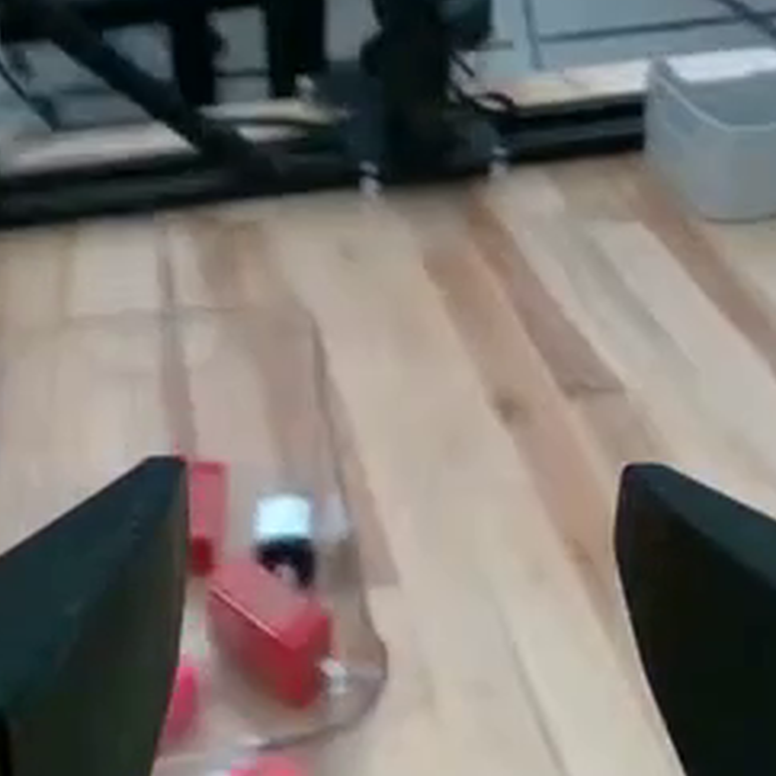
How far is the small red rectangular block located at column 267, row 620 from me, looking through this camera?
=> The small red rectangular block located at column 267, row 620 sits 44.6 cm from the camera.
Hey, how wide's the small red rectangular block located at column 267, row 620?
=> Edge to edge, the small red rectangular block located at column 267, row 620 spans 6.0 cm.
